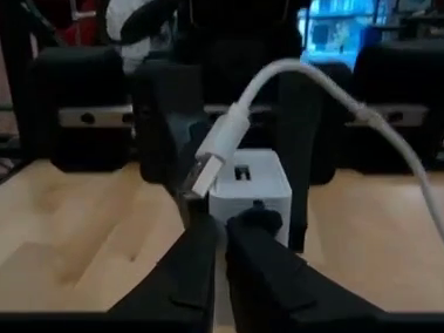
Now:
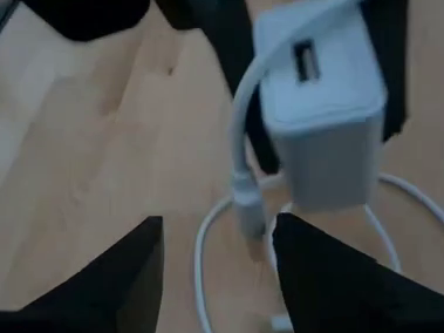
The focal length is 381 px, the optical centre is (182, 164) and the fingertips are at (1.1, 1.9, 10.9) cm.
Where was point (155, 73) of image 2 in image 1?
[119, 258]
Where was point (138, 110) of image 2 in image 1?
[99, 285]
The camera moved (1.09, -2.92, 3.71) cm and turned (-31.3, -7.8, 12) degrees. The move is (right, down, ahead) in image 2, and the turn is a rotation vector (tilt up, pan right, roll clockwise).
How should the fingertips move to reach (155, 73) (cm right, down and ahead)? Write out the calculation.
Match in image 1: (119, 258)
Lens distortion: small
Without the rotation = (119, 258) rotated by (31.3, 7.8, -12) degrees = (170, 51)
Parallax in y = 51 - 73 = -22 px
Pixels from centre = 51 - 164 = -113 px
Depth = (focal length · move down - pixels from centre · move ahead) / parallax = (381 · (-2.92) - (-113) · 3.71) / (-22) = (-1112.52 - (-419.23)) / (-22) = -693.29 / (-22) = 31.5 cm
Right of the camera = (x - centre x) · depth / focal length = (155 - 182) · 31.5 / 381 = -2.2 cm
Down from the camera = (y - centre y) · depth / focal length = (73 - 164) · 31.5 / 381 = -7.5 cm
From the fingertips = (right, down, depth) - fingertips = (-2.2, -7.5, 31.5) - (1.1, 1.9, 10.9) = (-3.3, -9.4, 20.6) cm
Would the fingertips close on that exact spot? no
